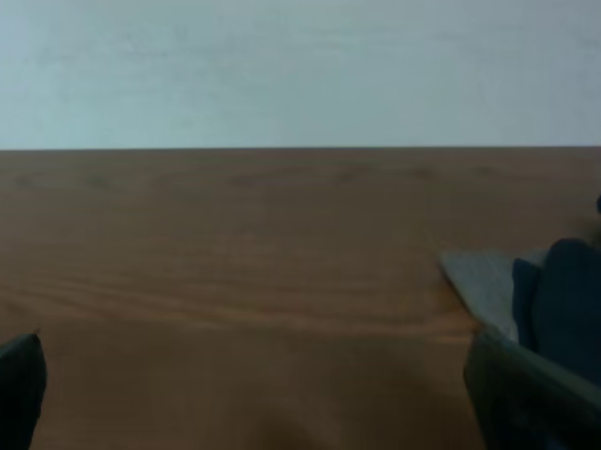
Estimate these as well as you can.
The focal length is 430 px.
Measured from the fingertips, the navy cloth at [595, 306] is 30.2 cm away.
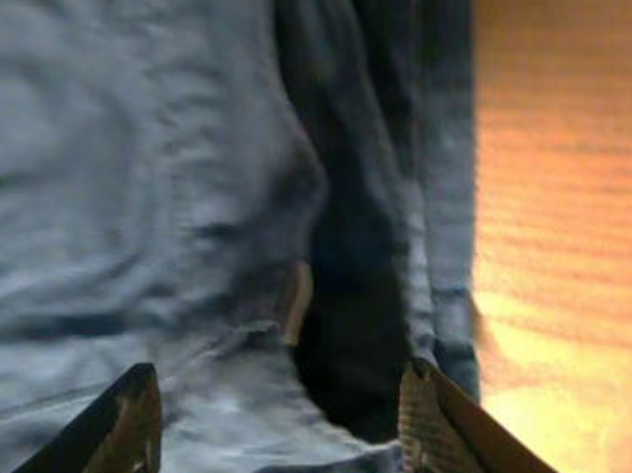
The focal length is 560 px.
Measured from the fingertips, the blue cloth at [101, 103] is 11.1 cm away.
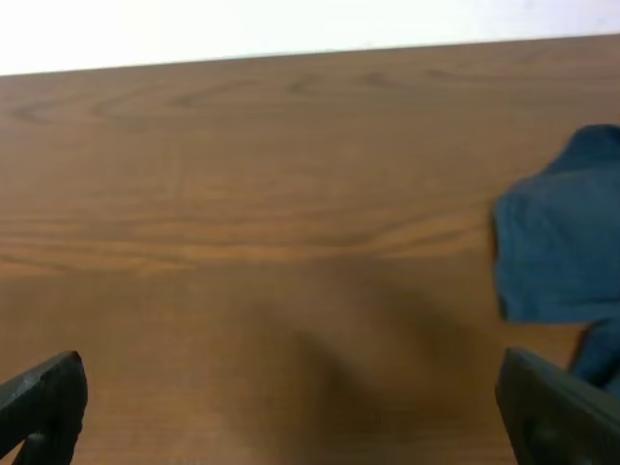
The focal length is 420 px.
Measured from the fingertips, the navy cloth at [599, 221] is 29.8 cm away.
